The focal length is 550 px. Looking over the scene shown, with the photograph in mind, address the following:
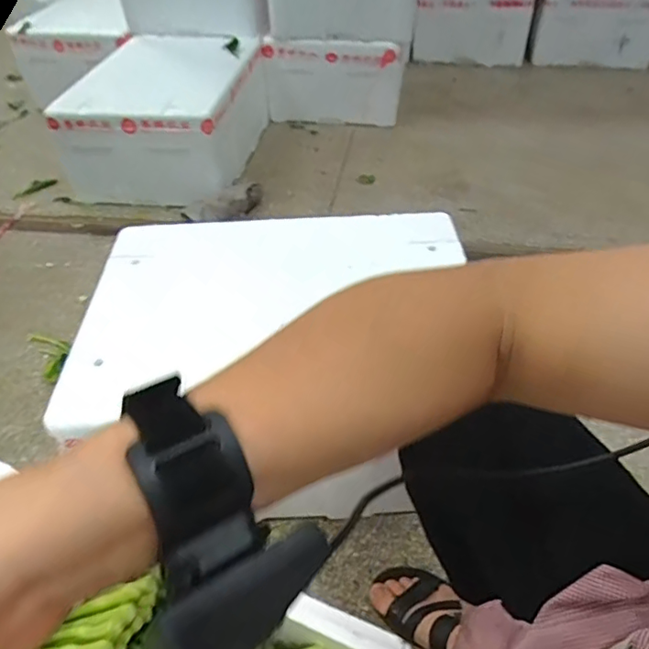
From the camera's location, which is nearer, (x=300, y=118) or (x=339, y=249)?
(x=339, y=249)

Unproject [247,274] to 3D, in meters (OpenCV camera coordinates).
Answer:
(-0.135, -0.088, 0.975)

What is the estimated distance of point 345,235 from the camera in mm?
929

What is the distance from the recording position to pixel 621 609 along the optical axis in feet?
1.345

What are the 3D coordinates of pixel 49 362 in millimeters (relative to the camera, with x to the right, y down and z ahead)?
(-547, 75, 1097)

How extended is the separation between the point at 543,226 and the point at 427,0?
55.47 inches

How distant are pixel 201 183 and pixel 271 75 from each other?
539mm

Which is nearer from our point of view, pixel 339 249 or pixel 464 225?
pixel 339 249

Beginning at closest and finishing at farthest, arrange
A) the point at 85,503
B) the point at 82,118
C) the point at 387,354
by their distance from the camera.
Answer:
the point at 85,503 < the point at 387,354 < the point at 82,118

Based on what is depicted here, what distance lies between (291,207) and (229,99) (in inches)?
13.09

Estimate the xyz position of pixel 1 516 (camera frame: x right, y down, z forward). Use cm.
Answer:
(-9.4, 5.6, 16.0)

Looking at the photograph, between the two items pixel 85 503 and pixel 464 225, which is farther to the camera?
pixel 464 225

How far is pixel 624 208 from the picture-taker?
4.385 ft

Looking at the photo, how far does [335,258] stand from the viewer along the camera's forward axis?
948 millimetres

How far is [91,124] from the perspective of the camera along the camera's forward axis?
138.8 cm

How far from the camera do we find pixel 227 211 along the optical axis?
1.391m

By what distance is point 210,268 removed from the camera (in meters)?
0.962

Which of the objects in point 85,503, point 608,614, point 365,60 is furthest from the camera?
point 365,60

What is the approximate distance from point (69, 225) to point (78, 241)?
9.6cm

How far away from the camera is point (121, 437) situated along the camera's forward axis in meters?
0.185

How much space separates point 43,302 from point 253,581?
1.220 meters

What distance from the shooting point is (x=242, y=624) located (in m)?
0.189
